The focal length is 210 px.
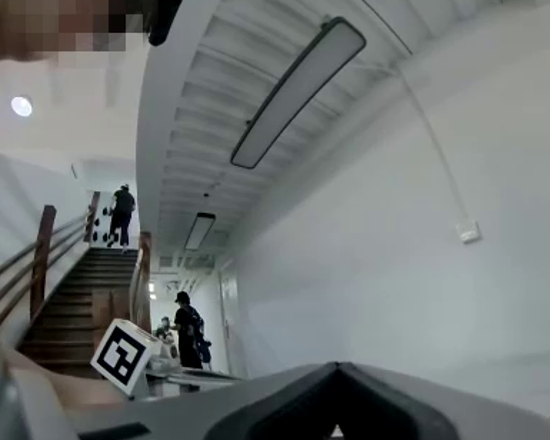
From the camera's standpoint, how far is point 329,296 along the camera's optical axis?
1.452 metres

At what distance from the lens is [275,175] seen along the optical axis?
2473mm

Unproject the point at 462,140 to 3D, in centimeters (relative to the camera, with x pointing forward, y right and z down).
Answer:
(79.2, 88.4, -44.6)

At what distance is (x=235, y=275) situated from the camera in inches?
130.83

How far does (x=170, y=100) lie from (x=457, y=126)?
163.9cm

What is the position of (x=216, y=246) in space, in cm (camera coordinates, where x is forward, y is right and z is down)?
(385.1, -102.7, 44.0)

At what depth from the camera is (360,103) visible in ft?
4.941

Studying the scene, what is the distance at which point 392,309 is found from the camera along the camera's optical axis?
0.981 metres

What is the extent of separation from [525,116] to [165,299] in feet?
19.050

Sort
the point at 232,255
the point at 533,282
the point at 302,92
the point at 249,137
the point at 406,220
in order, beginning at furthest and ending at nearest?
the point at 232,255
the point at 249,137
the point at 302,92
the point at 406,220
the point at 533,282

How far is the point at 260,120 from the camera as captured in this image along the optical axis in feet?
4.393

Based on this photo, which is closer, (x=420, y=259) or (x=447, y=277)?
(x=447, y=277)

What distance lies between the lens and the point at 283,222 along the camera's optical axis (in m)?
2.198

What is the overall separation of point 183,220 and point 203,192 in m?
0.818

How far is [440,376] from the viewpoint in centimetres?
64.3

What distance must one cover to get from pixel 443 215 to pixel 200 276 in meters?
4.591

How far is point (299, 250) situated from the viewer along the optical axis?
1878 millimetres

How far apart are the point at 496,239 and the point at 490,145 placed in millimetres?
459

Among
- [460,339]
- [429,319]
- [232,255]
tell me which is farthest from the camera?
[232,255]

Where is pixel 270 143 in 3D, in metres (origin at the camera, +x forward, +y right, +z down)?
(1.526, -0.043, -0.531)

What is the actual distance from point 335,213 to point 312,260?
16.96 inches

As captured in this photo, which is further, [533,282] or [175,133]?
[175,133]

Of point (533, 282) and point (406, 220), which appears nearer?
point (533, 282)
